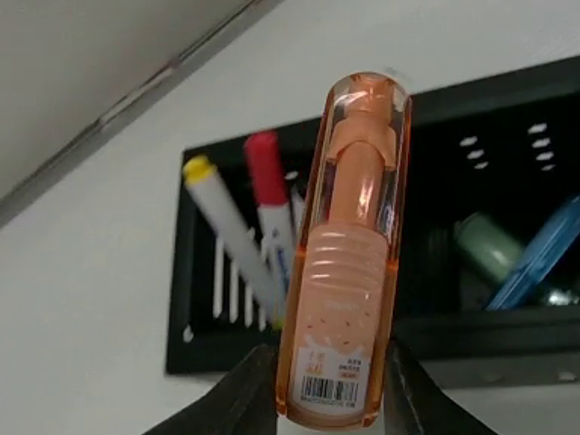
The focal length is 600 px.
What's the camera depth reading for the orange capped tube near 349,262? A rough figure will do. Approximately 14 centimetres
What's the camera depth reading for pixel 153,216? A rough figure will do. Approximately 47 centimetres
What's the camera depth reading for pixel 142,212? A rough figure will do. Approximately 48 centimetres
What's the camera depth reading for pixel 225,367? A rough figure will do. Approximately 24 centimetres
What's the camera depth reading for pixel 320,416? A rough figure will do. Approximately 13 centimetres
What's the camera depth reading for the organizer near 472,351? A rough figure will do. Approximately 19 centimetres
